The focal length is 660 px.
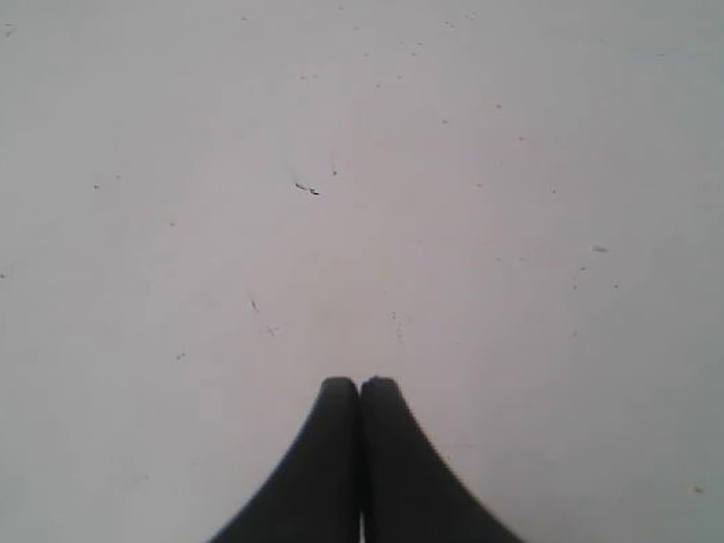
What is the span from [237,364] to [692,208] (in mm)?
207

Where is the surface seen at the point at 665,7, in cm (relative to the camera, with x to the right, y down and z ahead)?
(18.0, -15.7, 39.8)

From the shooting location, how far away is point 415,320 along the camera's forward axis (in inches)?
10.36

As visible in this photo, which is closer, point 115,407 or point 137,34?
point 115,407

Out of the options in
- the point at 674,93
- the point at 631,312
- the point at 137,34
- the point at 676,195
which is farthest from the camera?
the point at 137,34

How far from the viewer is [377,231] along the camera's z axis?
296 mm

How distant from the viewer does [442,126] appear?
1.119 ft

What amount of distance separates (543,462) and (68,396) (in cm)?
17.4

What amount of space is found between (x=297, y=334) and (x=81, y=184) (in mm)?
147

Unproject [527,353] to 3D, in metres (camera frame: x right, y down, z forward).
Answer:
(0.062, 0.030, 0.251)

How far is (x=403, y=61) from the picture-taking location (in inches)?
14.89

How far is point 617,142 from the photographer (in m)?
0.327

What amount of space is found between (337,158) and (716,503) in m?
0.212

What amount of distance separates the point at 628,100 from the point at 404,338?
0.189 metres

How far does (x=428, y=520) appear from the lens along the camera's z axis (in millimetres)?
75

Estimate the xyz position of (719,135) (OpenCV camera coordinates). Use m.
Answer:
(0.173, -0.066, 0.327)

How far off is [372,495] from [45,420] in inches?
7.99

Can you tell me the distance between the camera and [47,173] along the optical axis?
13.12 inches

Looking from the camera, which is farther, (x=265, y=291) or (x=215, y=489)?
(x=265, y=291)

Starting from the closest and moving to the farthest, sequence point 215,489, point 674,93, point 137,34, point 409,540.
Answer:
point 409,540, point 215,489, point 674,93, point 137,34

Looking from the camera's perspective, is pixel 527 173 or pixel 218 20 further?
pixel 218 20

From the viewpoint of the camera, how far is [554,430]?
230mm

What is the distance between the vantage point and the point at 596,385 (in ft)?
0.789
